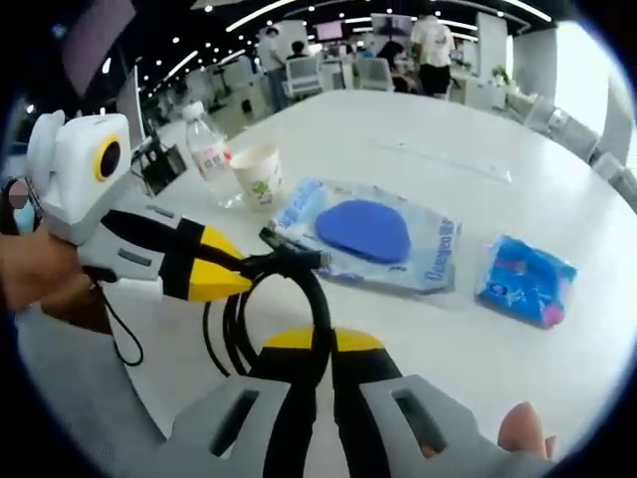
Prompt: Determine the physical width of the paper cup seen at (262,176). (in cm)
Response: About 5.7 centimetres, judging by the image.

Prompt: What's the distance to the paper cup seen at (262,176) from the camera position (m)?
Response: The camera is 0.252 metres from the paper cup seen at (262,176).

